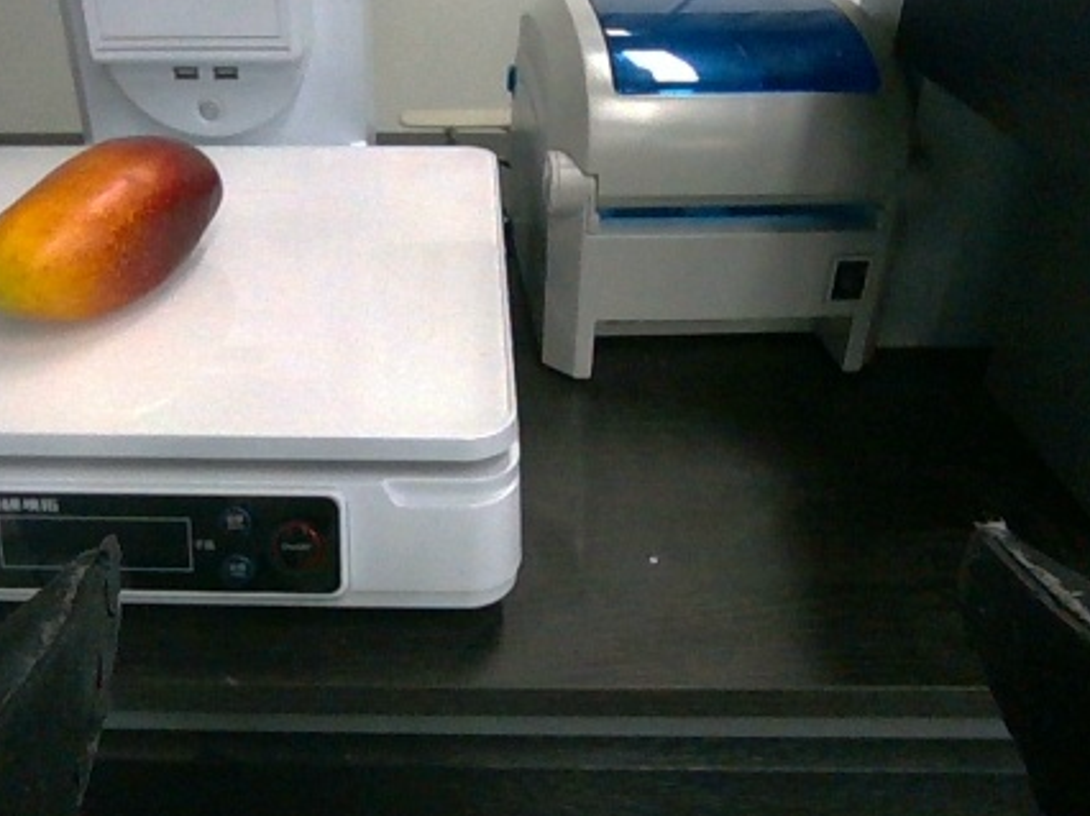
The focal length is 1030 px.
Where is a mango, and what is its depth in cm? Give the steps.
Position in the image: (95, 226)
Edges: (47, 174), (146, 294)
Size in the image = √((146 - 47)² + (294 - 174)²) = 156 px
Actual size ≈ 5.9 cm
Depth = focal length × actual size / size in the image = 1030 × 5.9 / 156 = 39.0 cm
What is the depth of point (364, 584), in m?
0.363
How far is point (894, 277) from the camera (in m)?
0.524
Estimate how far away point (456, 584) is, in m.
0.366
